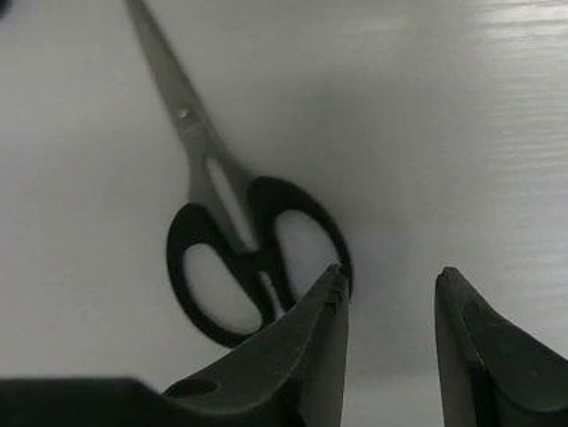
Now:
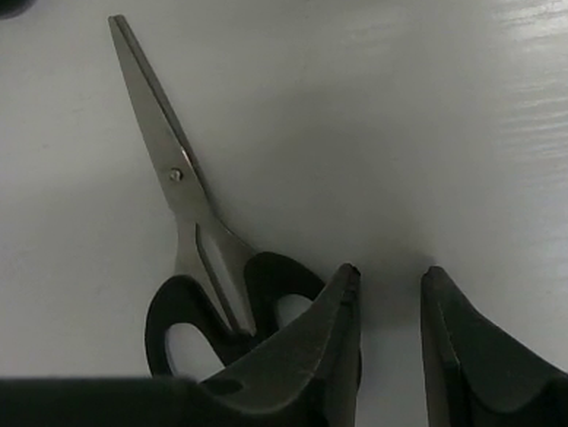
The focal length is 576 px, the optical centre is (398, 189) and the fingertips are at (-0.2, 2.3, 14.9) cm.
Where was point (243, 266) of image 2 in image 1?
[247, 190]
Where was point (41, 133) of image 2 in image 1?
[68, 68]
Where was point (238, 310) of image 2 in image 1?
[245, 233]
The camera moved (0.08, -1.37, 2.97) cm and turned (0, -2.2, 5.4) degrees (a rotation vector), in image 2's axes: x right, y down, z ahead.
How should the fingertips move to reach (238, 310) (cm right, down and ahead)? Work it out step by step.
In image 1: (245, 233)
Lens distortion: small
With the camera's turn undone = (245, 233) rotated by (0, 2.2, -5.4) degrees = (273, 246)
Disparity in y = 246 - 310 = -64 px
Pixels from centre = 246 - 189 = 57 px
Depth = (focal length · move down - pixels from centre · move ahead) / disparity = (576 · (-1.37) - 57 · 2.97) / (-64) = (-789.12 - 169.29) / (-64) = -958.41 / (-64) = 15.0 cm
Right of the camera = (x - centre x) · depth / focal length = (238 - 398) · 15.0 / 576 = -4.2 cm
Down from the camera = (y - centre y) · depth / focal length = (310 - 189) · 15.0 / 576 = 3.2 cm
From the fingertips = (right, down, depth) - fingertips = (-4.2, 3.2, 15.0) - (-0.2, 2.3, 14.9) = (-4.0, 0.9, 0.1) cm
Would closing now pinch that exact spot? maybe
